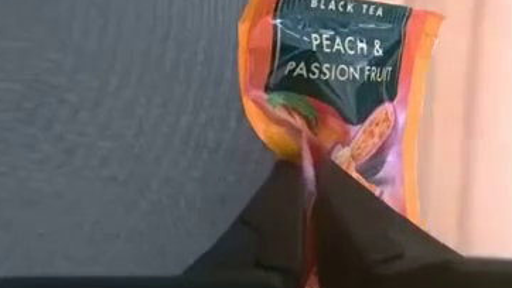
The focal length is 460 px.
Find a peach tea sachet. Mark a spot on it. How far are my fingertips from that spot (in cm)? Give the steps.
Where the fingertips would meet: pixel (301, 180), depth ≈ 10.9 cm
Peach tea sachet: pixel (340, 88), depth ≈ 11.6 cm
Ahead = object depth - fingertip depth = 11.6 - 10.9 = 0.7 cm
Right of the fingertips ≈ 1.0 cm
Down from the fingertips ≈ -2.2 cm
Straight-line distance = sqrt(ahead^2 + right^2 + down^2) = sqrt(0.7^2 + 1.0^2 + (-2.2)^2) = 2.5 cm
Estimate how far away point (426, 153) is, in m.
0.169
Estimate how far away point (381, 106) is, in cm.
11.9
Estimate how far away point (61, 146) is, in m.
0.143
